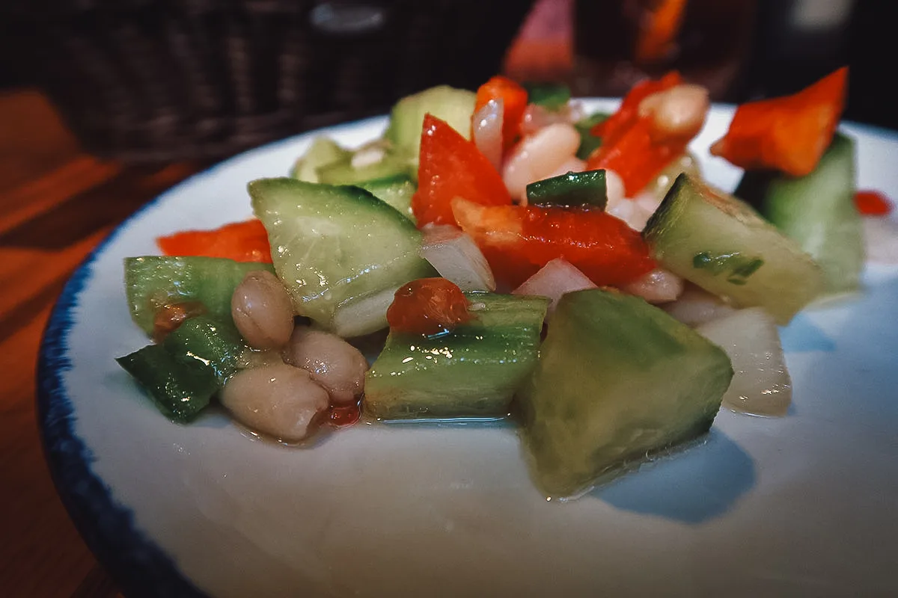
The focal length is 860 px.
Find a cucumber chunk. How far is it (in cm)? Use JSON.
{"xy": [615, 389], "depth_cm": 9.0}
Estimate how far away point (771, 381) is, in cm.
10.5
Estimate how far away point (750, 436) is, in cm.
10.0
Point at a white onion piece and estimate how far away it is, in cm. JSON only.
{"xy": [753, 361], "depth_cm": 10.6}
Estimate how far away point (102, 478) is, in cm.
8.7
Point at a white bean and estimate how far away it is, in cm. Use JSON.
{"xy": [275, 401], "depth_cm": 10.0}
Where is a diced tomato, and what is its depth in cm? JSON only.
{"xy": [553, 239], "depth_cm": 10.9}
